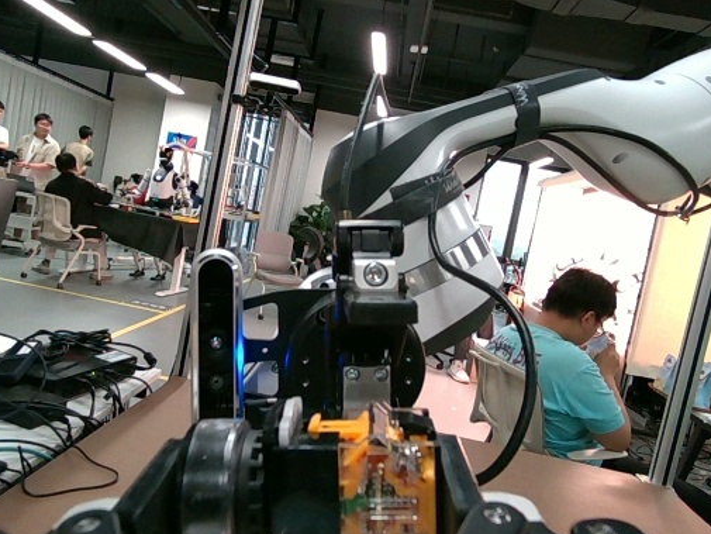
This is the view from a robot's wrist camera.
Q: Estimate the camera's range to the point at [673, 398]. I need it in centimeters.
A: 127.2 centimetres
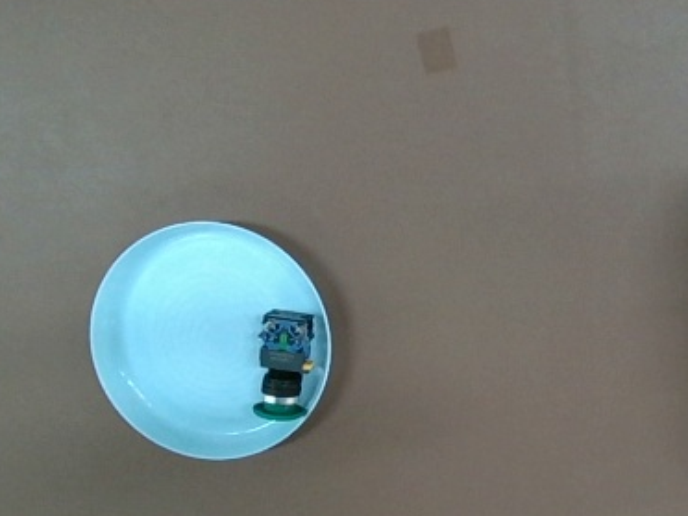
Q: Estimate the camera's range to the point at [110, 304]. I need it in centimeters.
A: 57.8 centimetres
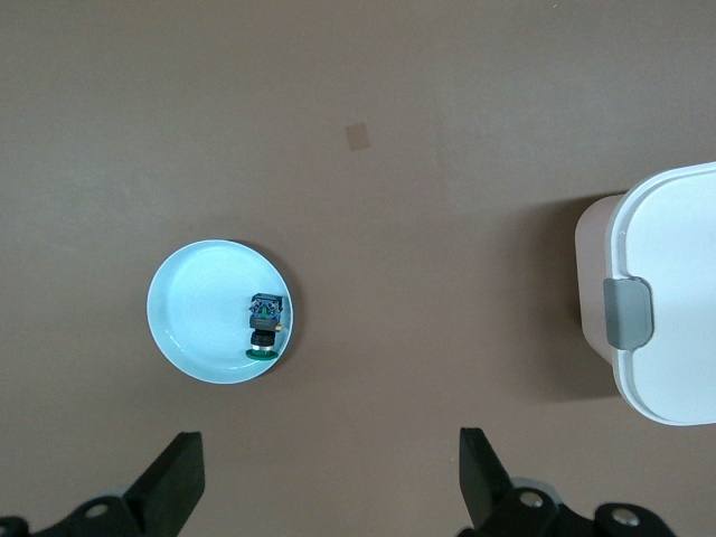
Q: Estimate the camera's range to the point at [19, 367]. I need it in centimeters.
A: 58.2 centimetres
